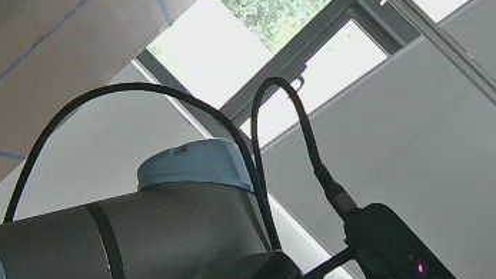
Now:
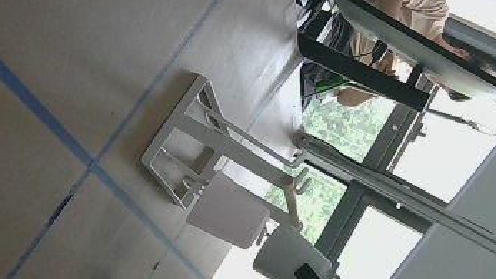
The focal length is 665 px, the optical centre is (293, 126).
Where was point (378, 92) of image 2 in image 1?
out of view
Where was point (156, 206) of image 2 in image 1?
out of view
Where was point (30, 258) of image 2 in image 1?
out of view
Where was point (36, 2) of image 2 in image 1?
out of view
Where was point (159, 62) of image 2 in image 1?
out of view
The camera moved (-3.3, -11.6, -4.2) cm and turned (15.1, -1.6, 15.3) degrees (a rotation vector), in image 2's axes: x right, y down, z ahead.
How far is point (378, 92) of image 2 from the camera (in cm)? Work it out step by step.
Match in image 1: out of view, so can't triangulate
Estimated depth ~ 131.0 cm
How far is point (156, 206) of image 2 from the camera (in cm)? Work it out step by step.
Match in image 1: out of view, so can't triangulate
Estimated depth ~ 92.0 cm
